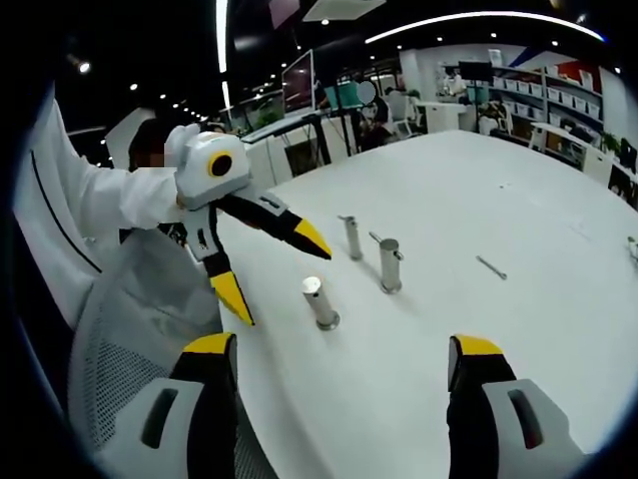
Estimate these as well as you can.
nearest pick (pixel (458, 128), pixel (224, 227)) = Pixel (224, 227)
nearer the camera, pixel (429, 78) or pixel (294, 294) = Pixel (294, 294)
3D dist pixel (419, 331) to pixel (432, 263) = 10.0 cm
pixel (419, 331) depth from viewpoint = 18.0 cm
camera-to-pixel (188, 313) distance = 27.6 cm
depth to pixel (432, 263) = 24.4 cm
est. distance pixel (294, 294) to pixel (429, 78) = 578.0 cm
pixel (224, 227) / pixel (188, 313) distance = 25.9 cm
